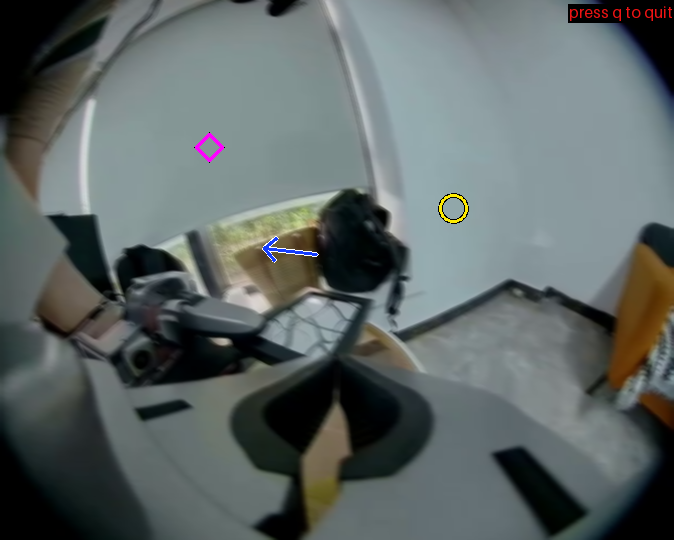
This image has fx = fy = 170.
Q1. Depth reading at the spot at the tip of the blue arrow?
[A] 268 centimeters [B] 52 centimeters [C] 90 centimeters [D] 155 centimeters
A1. [B] 52 centimeters

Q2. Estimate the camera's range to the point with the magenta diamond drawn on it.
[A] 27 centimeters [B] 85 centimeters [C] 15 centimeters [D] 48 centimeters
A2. [D] 48 centimeters

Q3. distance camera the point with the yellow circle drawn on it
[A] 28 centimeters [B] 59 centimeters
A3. [B] 59 centimeters

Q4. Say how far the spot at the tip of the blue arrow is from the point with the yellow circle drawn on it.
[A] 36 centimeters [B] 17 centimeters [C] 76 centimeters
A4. [C] 76 centimeters

